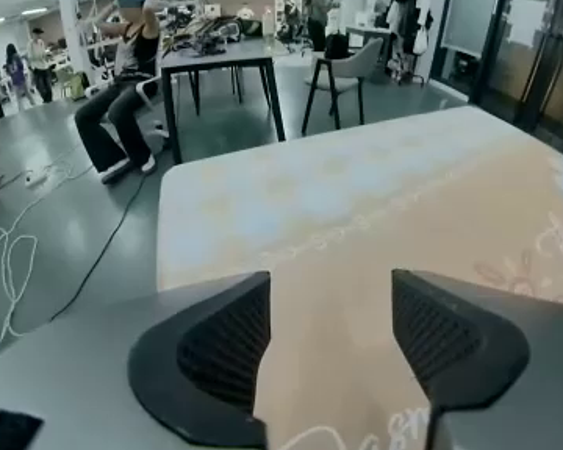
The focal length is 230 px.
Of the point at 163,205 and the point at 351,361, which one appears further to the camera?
the point at 163,205

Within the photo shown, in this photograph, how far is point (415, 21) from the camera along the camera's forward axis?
1.956 m

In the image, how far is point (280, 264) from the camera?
21.6cm

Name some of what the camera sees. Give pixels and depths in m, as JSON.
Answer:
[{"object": "cloth", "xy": [421, 188], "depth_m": 0.263}]

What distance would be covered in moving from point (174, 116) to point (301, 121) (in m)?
1.179

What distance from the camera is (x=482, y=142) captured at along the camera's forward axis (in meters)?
0.319

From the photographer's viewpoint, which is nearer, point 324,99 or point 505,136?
point 505,136

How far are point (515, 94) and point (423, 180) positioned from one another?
3.042 m

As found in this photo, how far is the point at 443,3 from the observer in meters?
1.815

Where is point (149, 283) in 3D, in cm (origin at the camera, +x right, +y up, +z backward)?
(-58.5, -27.7, -105.1)

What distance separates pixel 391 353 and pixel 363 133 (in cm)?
32.5

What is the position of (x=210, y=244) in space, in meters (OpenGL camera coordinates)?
(-0.068, -0.020, -0.235)

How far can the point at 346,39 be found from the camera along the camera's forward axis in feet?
8.273

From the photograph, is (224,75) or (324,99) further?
(224,75)

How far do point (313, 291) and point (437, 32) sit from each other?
4.008 metres

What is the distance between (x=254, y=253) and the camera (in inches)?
8.87

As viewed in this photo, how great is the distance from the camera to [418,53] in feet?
7.104

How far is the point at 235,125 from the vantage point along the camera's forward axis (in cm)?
192.6
